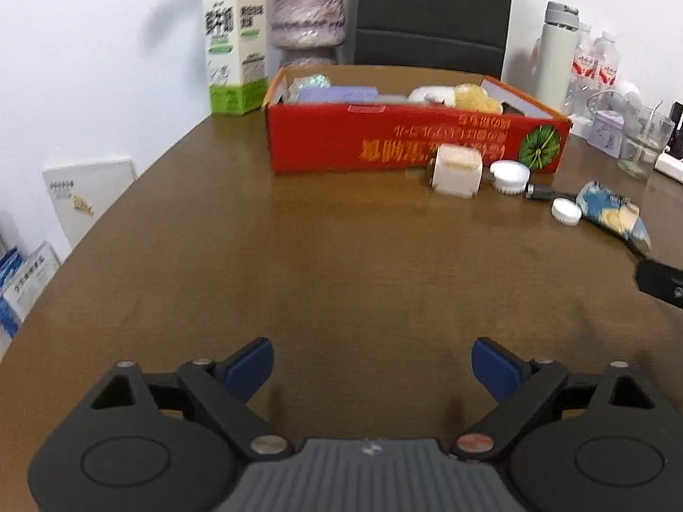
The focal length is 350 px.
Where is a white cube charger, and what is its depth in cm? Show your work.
Position in the image: (456, 170)
Edge pixels: (433, 166), (481, 175)
Apparent size = √((481 − 433)² + (175 − 166)²) = 49 px
Real size ≈ 4.3 cm
Depth = focal length × real size / apparent size = 350 × 4.3 / 49 = 30.7 cm
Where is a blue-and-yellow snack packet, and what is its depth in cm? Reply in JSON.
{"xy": [612, 215], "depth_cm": 28.0}
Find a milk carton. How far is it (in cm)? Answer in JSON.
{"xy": [235, 43], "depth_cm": 40.8}
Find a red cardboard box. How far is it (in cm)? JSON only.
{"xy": [416, 147], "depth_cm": 32.2}
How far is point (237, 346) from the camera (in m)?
0.172
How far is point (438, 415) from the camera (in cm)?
15.0
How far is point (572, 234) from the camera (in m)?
0.276
